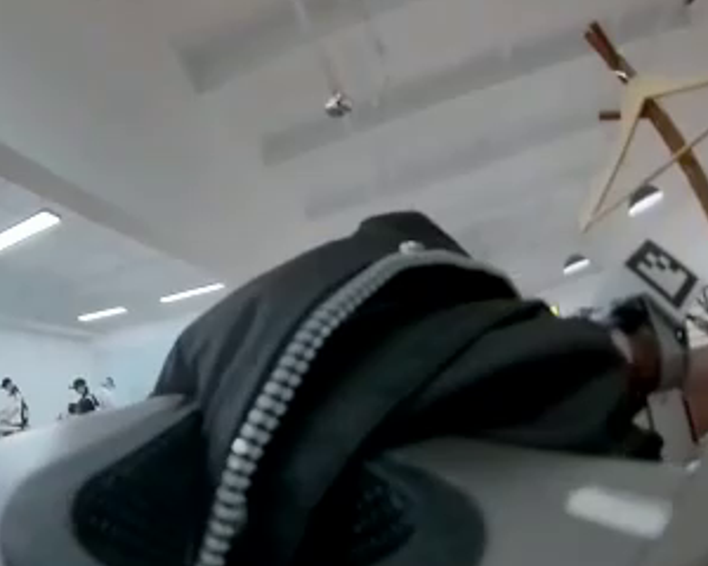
Prompt: Is pixel column 492, row 107 out past 9.4m from the camera? Answer in JSON.
Response: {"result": false}

Prompt: which is nearer, pixel column 60, row 194 or pixel column 326, row 95
Answer in JSON.
Response: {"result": "pixel column 60, row 194"}

Prompt: depth of pixel column 201, row 208
Answer in m. Answer in JSON.
Response: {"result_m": 2.28}

Prompt: I'd like the distance from the camera to pixel column 201, row 62. Answer in m. Answer in JSON.
Response: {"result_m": 2.26}

Prompt: From the camera's point of view, is pixel column 451, row 43 or pixel column 38, row 81 farther away? Answer in JSON.
Response: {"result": "pixel column 451, row 43"}

Prompt: what is distance between pixel column 201, row 208 and pixel column 492, row 107
Answer in m. Answer in JSON.
Response: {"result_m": 3.62}

Prompt: How far are pixel column 60, row 194 and pixel column 326, row 95 from each other? Answer in m. Answer in JSON.
Response: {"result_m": 2.74}

